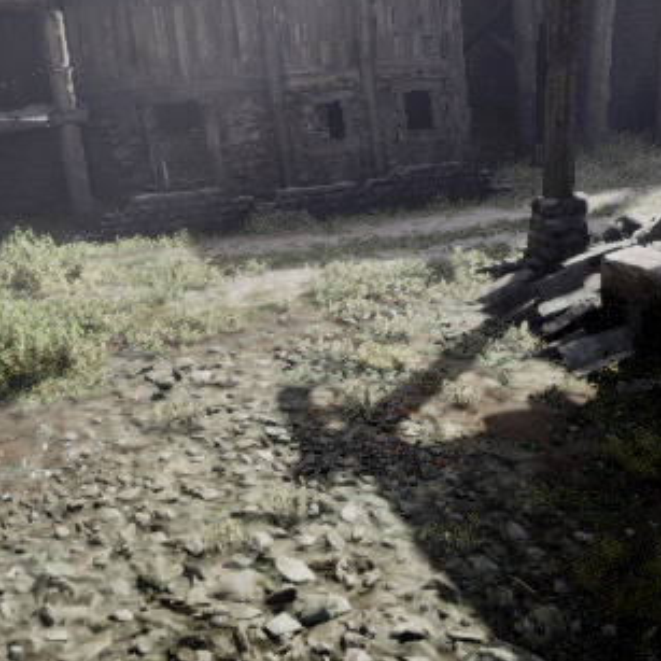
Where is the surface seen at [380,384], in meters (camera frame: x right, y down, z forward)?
(0.49, 0.57, 7.15)

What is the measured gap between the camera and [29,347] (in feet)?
24.1

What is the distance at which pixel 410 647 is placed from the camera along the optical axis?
156 inches

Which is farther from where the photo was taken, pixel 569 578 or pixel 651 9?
pixel 651 9

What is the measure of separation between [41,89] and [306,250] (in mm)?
8025

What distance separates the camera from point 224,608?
13.6 ft

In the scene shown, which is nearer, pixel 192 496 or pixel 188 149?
pixel 192 496

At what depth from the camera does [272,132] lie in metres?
17.3

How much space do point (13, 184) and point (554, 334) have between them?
13.0 metres

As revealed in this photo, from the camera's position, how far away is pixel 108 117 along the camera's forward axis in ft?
52.4

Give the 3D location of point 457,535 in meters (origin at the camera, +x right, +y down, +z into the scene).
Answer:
(0.86, 1.41, 4.74)

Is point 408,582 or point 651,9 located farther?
point 651,9

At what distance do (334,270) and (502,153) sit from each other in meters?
13.0

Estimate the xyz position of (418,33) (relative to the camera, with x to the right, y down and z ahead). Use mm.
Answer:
(2133, -7368, 17912)

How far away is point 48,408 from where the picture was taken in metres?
6.63

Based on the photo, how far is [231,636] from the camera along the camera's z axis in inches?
157

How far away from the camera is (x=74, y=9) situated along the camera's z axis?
15.1 m

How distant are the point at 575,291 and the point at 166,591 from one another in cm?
620

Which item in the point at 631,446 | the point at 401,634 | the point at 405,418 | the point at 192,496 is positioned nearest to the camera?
the point at 401,634

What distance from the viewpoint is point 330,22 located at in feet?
56.1

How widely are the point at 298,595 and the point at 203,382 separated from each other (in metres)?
3.34

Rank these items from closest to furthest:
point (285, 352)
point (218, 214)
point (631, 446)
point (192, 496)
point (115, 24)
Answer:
point (192, 496) → point (631, 446) → point (285, 352) → point (218, 214) → point (115, 24)

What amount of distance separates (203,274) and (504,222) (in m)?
6.12
